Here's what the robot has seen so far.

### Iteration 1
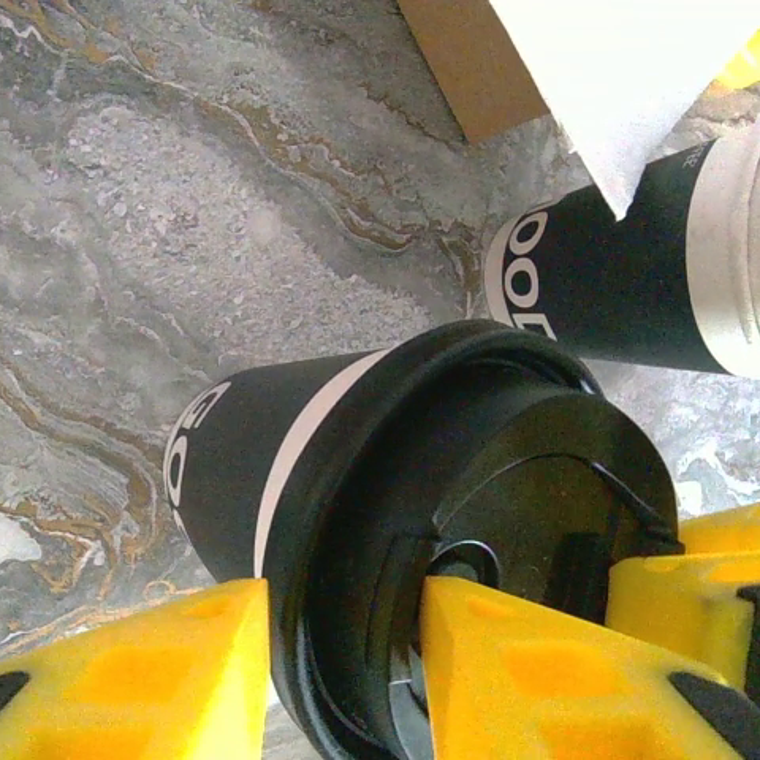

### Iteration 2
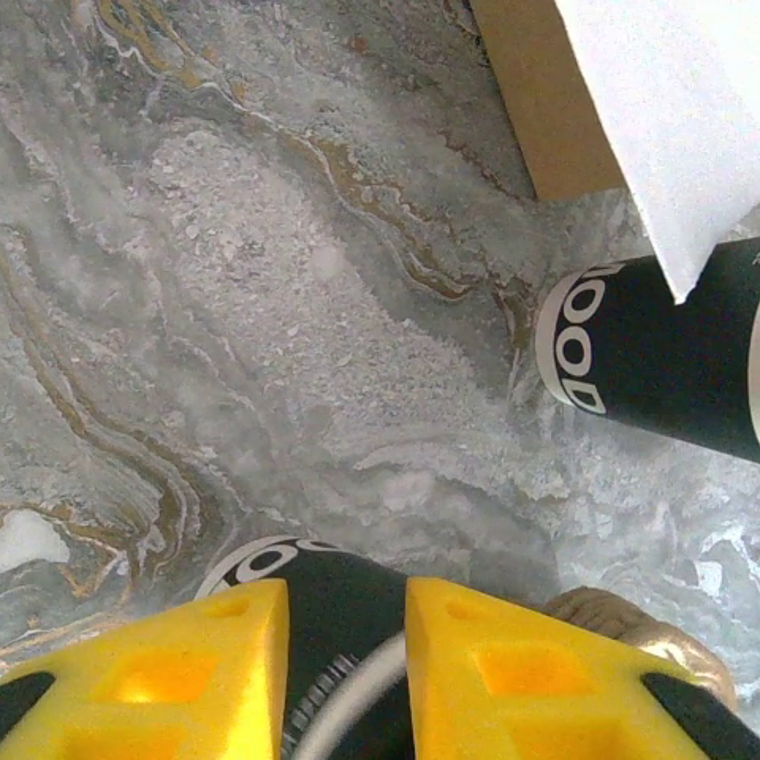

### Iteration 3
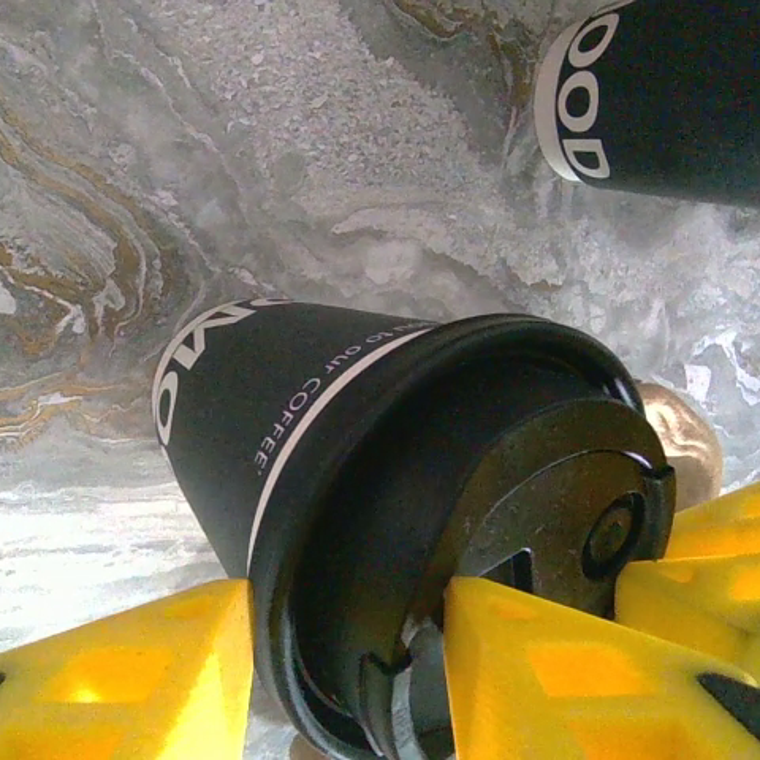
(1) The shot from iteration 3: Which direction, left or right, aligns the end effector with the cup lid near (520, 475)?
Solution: Right
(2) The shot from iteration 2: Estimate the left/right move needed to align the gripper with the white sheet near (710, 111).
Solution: Right by 0.118 metres
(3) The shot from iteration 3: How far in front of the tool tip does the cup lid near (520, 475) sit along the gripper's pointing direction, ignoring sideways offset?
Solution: 0.010 metres
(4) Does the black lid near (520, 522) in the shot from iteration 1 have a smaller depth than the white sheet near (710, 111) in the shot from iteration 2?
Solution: Yes
